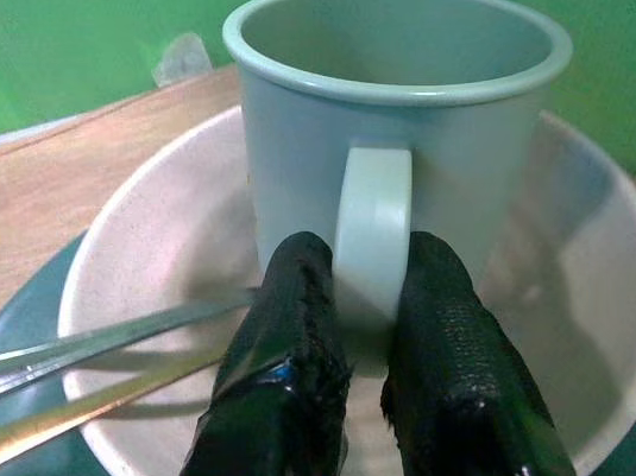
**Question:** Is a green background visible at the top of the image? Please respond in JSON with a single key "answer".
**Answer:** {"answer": "yes"}

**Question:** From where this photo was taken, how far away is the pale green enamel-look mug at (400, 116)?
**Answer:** 3.5 inches

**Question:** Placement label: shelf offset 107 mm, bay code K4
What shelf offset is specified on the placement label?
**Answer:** The specified shelf offset is 107 mm.

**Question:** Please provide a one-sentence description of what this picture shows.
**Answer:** Two black gripper fingers are positioned on either side of the handle of a pale green mug that stands in a light-coloured bowl, with thin metallic utensil handles to the left.

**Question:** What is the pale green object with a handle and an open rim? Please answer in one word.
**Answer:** Mug

